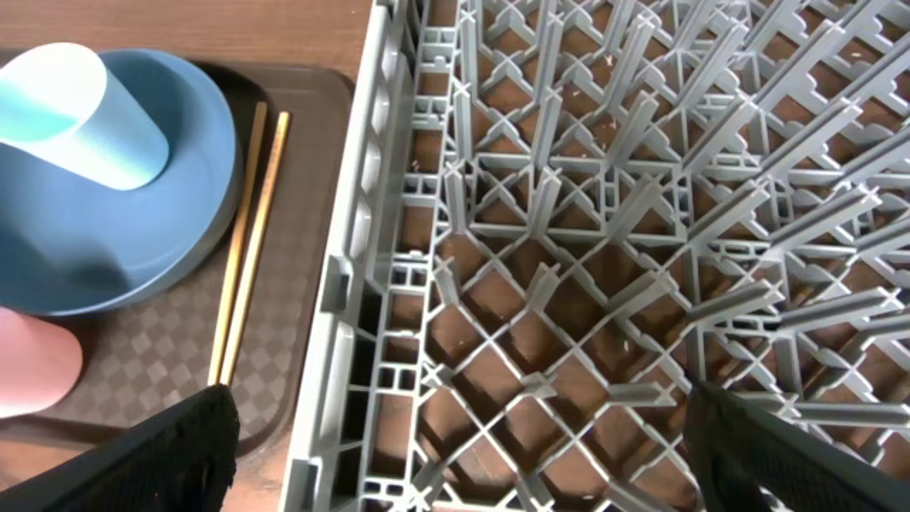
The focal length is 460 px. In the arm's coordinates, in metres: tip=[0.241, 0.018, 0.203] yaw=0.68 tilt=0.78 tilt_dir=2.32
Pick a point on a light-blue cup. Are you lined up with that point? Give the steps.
Light-blue cup: pixel (80, 128)
Where the gripper would land if lowered vertically: (474, 421)
Error right in the picture ≈ -0.232 m
Error up in the picture ≈ 0.163 m
Picture right, in the arm's axes = (cos(yaw), sin(yaw)) = (cos(0.68), sin(0.68)) = (0.778, 0.629)
Picture up, in the arm's axes = (-sin(yaw), cos(yaw)) = (-0.629, 0.778)
Move = error right * picture right + error up * picture up = -0.232 * (0.778, 0.629) + 0.163 * (-0.629, 0.778) = (-0.283, -0.019) m
Goal = tip + move = (0.241, 0.018) + (-0.283, -0.019) = (-0.042, -0.001) m
Length of the move = sqrt((-0.283)^2 + (-0.019)^2) = 0.284 m
Lined up (within 0.02 m)? 0.284 >= 0.02, so no
